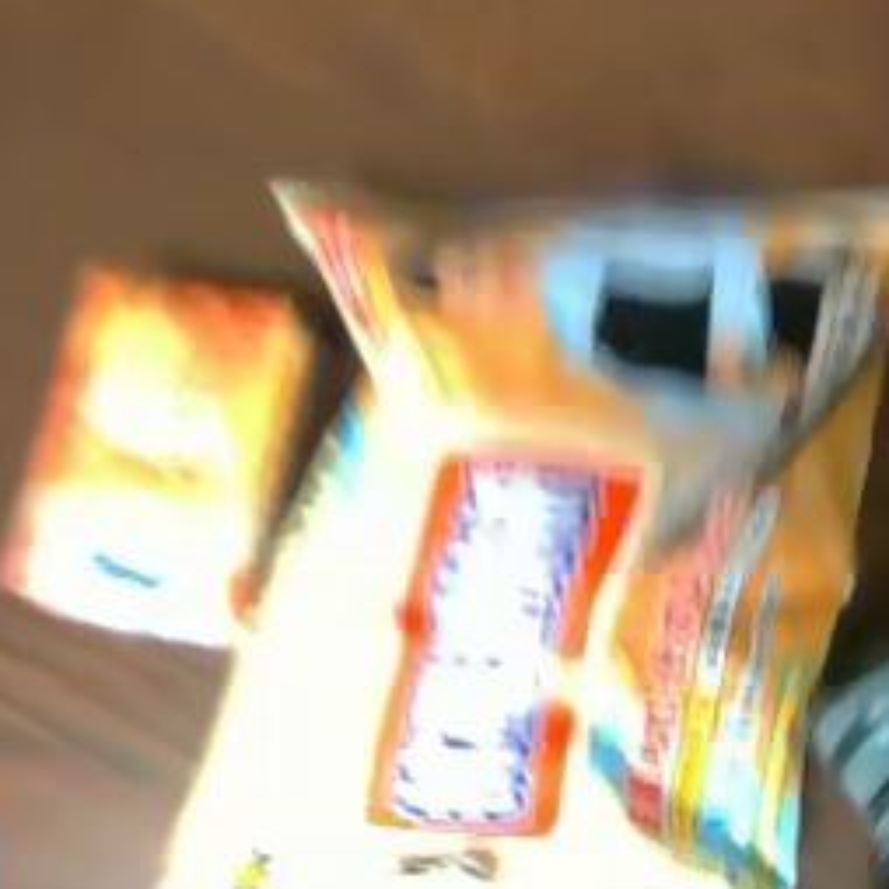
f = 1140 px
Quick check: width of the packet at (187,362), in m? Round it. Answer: 0.05 m.
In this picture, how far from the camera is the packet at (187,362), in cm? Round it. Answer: 24 cm.
